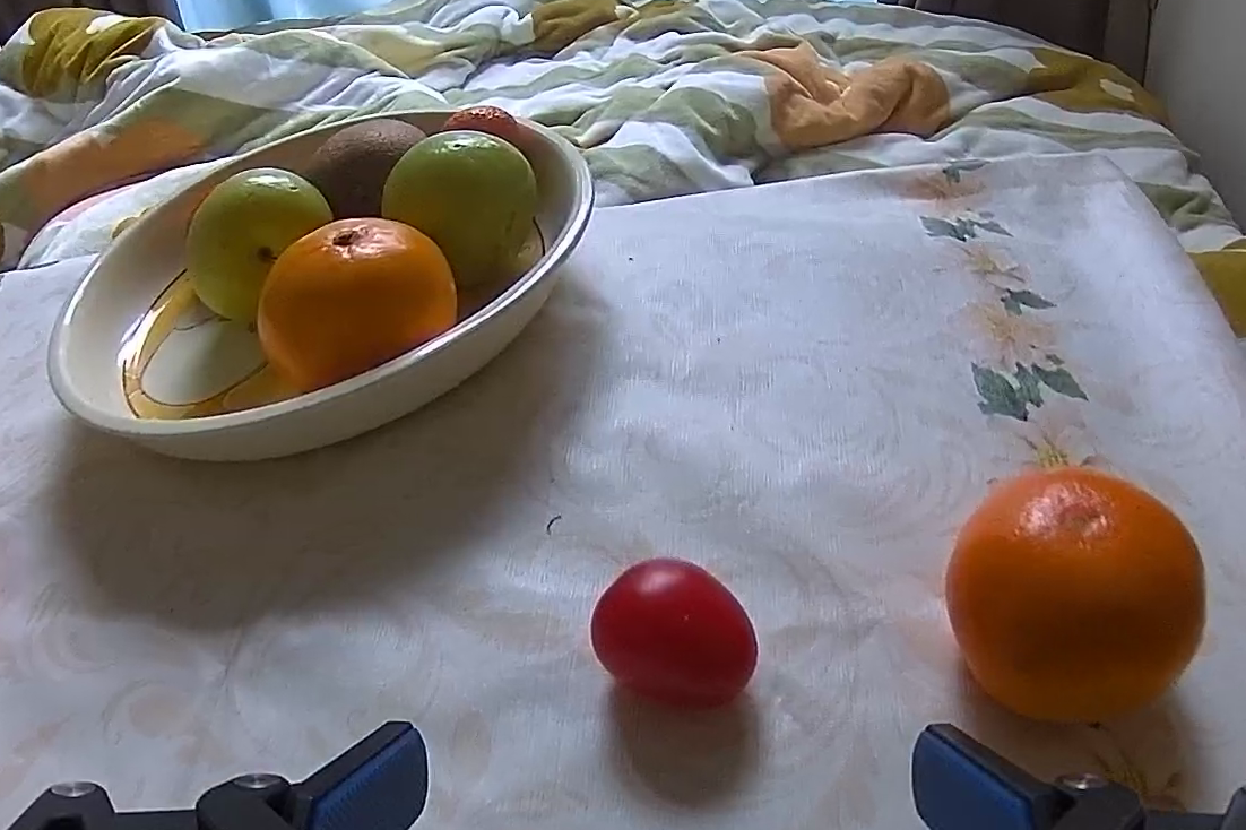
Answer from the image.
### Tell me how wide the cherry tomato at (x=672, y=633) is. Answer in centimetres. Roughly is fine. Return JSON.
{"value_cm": 3}

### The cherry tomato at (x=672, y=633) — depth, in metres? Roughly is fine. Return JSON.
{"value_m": 0.17}

